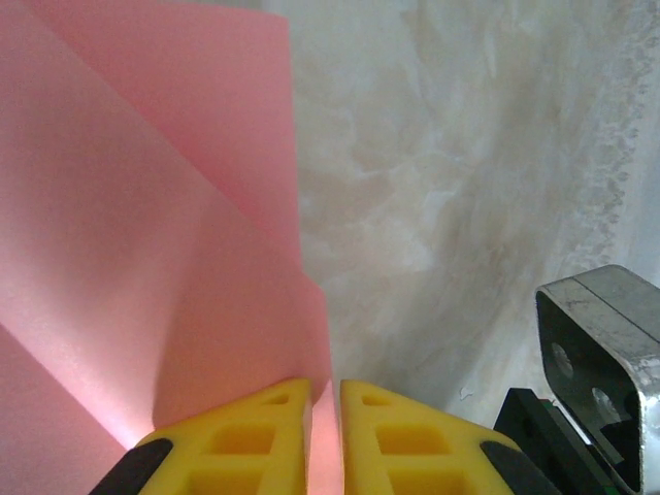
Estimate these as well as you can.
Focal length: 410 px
<question>Which sits closer to the camera, the point at <353, 81> or the point at <431, 101>, in this frame?
(1) the point at <353, 81> (2) the point at <431, 101></question>
<answer>1</answer>
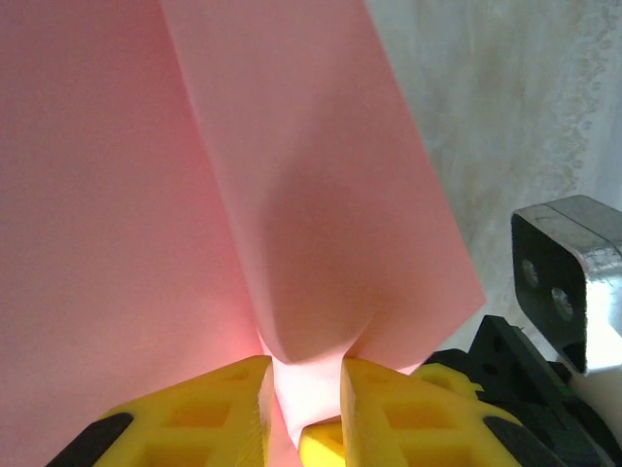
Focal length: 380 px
<question>Which sits closer to the camera, the point at <43, 150> or the point at <296, 184>, in this frame?
(1) the point at <296, 184> (2) the point at <43, 150></question>
<answer>2</answer>
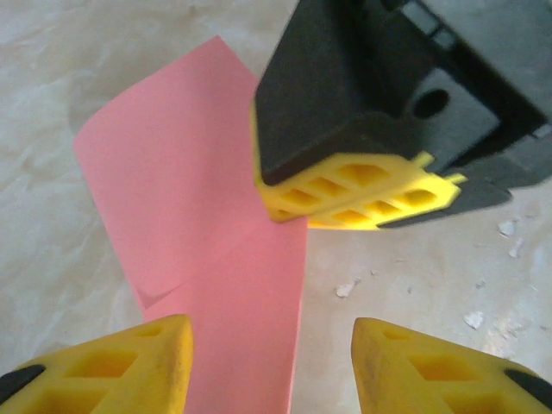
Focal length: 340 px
<question>Which sits closer to the camera, the point at <547, 310> or the point at <164, 50>, in this frame?
(1) the point at <164, 50> (2) the point at <547, 310></question>
<answer>2</answer>
